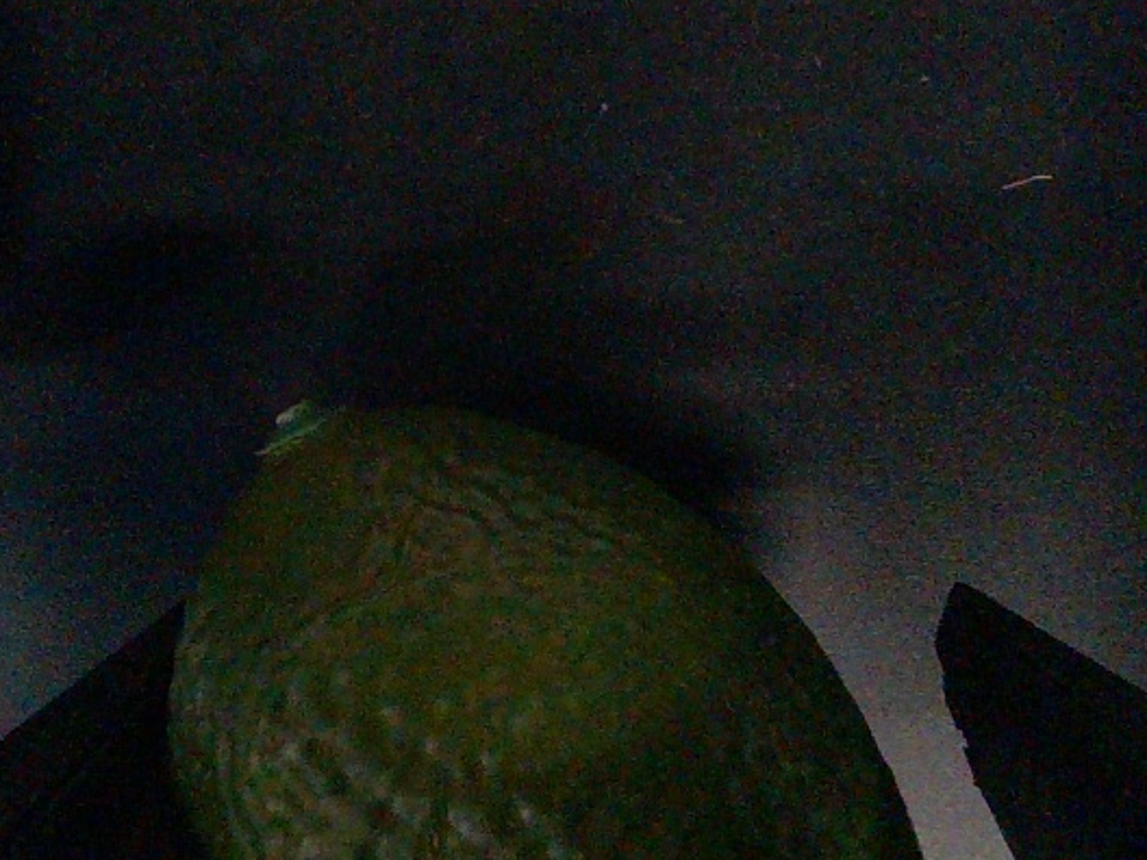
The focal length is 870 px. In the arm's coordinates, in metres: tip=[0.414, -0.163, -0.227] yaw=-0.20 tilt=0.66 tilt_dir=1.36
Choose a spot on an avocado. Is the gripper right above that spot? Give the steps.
Avocado: at (515, 756)
Spot straight below the gripper: (561, 609)
Gap right in the image ≈ -0.007 m
Gap up in the image ≈ -0.007 m
Image right, in the arm's axes = (cos(yaw), sin(yaw)) = (cos(-0.20), sin(-0.20)) = (0.980, -0.199)
Image up, in the arm's axes = (-sin(yaw), cos(yaw)) = (0.199, 0.980)
Move = gap right × image right + gap up × image up = -0.007 × (0.980, -0.199) + (-0.007) × (0.199, 0.980) = (-0.008, -0.005) m
New position = tip + move = (0.414, -0.163) + (-0.008, -0.005) = (0.406, -0.168) m
Distance to move = √((-0.008)² + (-0.005)²) = 0.009 m
Lined up (within 0.02 m)? 0.009 < 0.02, so yes
